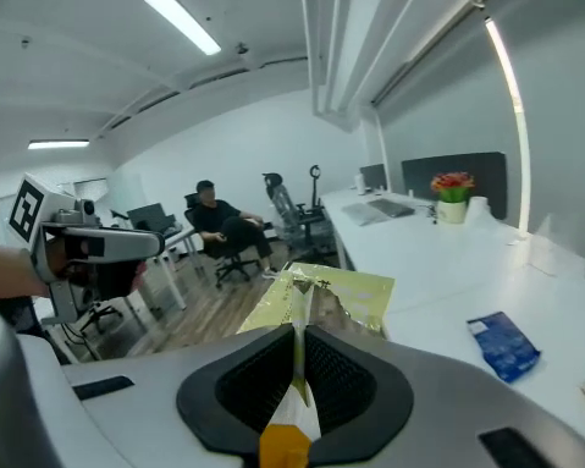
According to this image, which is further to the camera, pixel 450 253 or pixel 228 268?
pixel 228 268

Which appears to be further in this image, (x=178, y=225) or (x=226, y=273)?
(x=178, y=225)

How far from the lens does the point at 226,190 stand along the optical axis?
3.261m

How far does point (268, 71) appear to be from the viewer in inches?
104.88

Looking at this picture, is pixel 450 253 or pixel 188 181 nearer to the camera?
pixel 450 253

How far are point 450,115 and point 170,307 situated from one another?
317.8cm

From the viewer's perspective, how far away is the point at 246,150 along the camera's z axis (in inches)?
120.03

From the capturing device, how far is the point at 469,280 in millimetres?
294

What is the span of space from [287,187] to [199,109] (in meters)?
2.280

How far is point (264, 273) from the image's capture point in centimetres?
232.9

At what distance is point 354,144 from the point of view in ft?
9.310

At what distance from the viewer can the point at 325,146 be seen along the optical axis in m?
2.902

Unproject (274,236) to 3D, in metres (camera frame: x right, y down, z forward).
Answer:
(-0.350, 0.047, 3.518)

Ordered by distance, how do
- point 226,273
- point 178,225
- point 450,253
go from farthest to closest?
point 178,225, point 226,273, point 450,253

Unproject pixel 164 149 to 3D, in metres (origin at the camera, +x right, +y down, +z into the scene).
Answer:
(-2.603, -1.707, 3.165)

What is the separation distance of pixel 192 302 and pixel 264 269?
976 millimetres

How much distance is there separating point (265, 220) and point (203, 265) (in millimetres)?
1392

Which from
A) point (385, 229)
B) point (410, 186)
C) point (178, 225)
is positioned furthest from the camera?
point (178, 225)

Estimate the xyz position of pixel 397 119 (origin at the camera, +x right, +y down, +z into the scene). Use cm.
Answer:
(103.7, -115.2, 152.1)

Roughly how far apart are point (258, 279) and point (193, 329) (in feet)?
3.066

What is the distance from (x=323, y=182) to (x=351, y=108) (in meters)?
1.252

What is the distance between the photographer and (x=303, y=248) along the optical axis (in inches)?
74.28

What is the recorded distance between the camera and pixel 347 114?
2.684 meters
